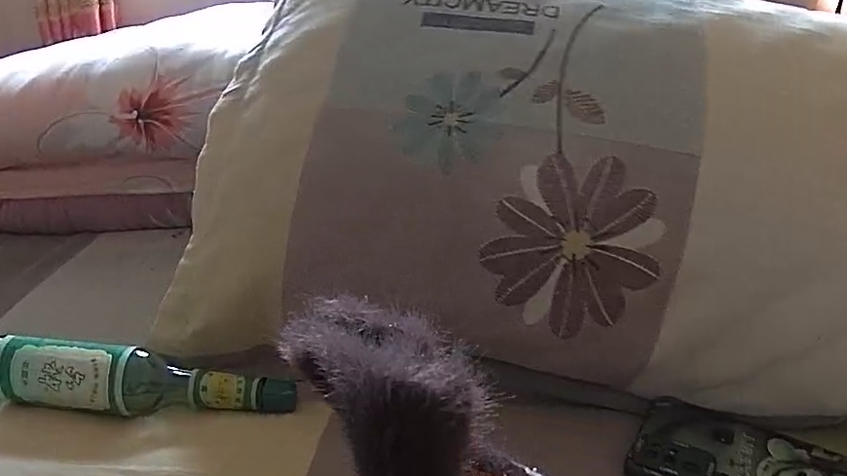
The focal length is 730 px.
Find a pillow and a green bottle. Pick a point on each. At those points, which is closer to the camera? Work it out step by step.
Pillow: at (721, 201), depth ~ 42.7 cm
Green bottle: at (18, 369), depth ~ 49.0 cm
Comparison: 42.7 < 49.0
Answer: pillow
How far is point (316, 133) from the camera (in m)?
0.506
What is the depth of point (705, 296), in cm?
43.7
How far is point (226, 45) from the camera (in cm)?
72.1
